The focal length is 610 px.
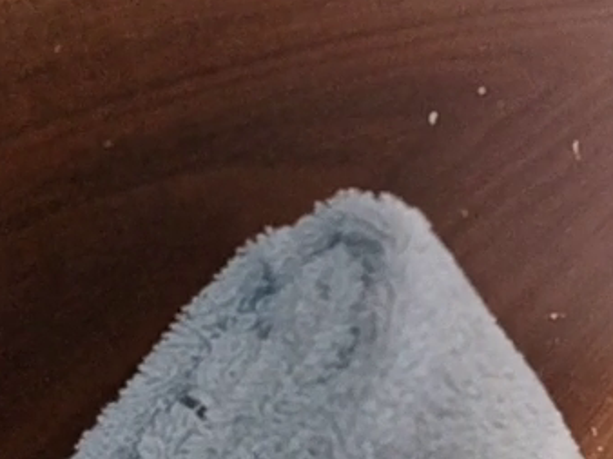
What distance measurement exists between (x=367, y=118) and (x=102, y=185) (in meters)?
0.06

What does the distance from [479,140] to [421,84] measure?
25mm

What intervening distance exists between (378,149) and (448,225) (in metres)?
0.03

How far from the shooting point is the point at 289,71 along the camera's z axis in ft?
0.41

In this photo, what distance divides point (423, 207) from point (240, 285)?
0.06m

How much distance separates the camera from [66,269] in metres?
0.10

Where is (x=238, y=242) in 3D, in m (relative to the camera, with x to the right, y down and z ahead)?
(-0.013, 0.002, 0.119)

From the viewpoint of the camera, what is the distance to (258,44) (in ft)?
0.40

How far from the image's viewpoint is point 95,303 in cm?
10.3

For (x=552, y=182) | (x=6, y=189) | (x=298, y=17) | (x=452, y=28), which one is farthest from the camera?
(x=552, y=182)

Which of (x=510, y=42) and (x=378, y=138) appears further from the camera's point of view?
(x=510, y=42)

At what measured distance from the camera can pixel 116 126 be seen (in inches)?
4.19

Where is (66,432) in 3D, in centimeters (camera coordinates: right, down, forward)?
(-4.3, 3.4, 9.8)

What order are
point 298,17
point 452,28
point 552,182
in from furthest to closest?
1. point 552,182
2. point 452,28
3. point 298,17

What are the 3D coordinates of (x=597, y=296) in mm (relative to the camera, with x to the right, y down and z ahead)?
(99, 22, 191)

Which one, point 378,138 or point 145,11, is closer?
point 145,11

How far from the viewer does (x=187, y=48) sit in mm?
114

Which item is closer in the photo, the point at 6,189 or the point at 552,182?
the point at 6,189

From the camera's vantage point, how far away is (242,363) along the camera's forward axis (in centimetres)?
10.2

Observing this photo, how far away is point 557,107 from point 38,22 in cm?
15.1

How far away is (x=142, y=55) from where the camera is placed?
109 millimetres

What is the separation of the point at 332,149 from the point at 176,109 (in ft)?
0.12

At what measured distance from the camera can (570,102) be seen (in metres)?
0.18
